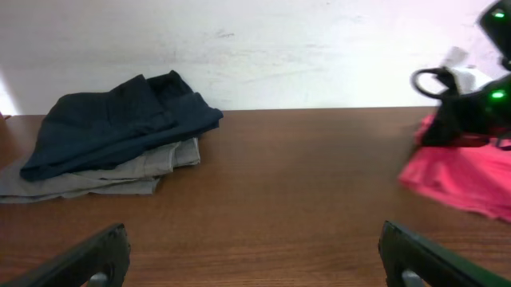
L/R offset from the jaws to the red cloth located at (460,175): right by 31 cm
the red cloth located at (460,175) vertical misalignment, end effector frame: down by 14 cm
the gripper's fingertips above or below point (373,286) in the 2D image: above
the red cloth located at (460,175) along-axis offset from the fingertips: 26 cm
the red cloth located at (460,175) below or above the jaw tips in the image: above
